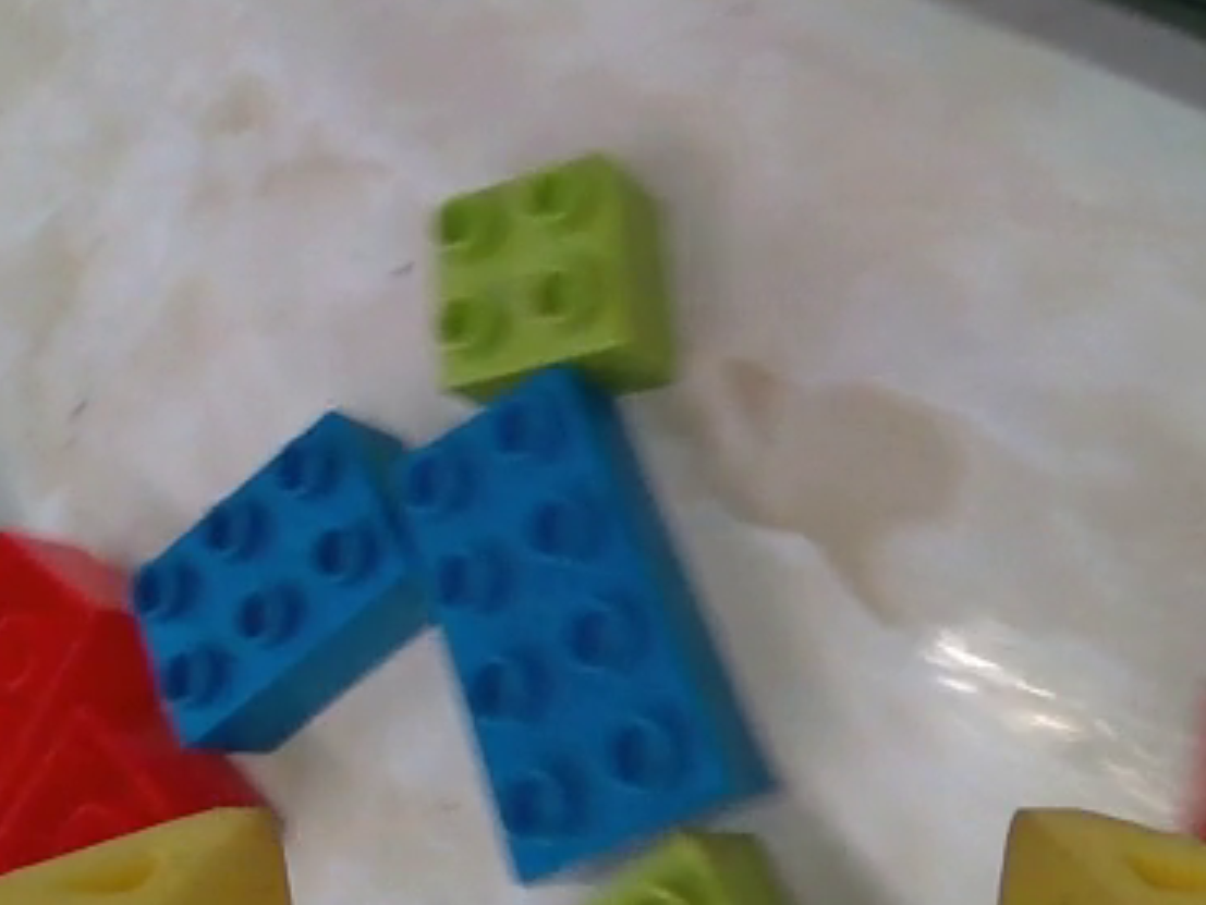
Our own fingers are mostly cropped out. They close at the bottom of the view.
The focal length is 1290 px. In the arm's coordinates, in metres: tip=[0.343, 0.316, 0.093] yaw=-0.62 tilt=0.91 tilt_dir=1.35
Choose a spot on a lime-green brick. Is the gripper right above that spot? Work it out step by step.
Lime-green brick: pixel (553, 263)
Where the gripper would land: (933, 875)
Offset right in the picture: about -0.043 m
Offset up in the picture: about 0.085 m
Picture right, in the arm's axes = (cos(yaw), sin(yaw)) = (cos(-0.62), sin(-0.62)) = (0.814, -0.581)
Picture up, in the arm's axes = (-sin(yaw), cos(yaw)) = (0.581, 0.814)
Move = offset right * picture right + offset up * picture up = -0.043 * (0.814, -0.581) + 0.085 * (0.581, 0.814) = (0.014, 0.094) m
Target = tip + move = (0.343, 0.316) + (0.014, 0.094) = (0.357, 0.410) m
Distance to move = sqrt(0.014^2 + 0.094^2) = 0.095 m
Lined up (within 0.02 m)? 0.095 >= 0.02, so no
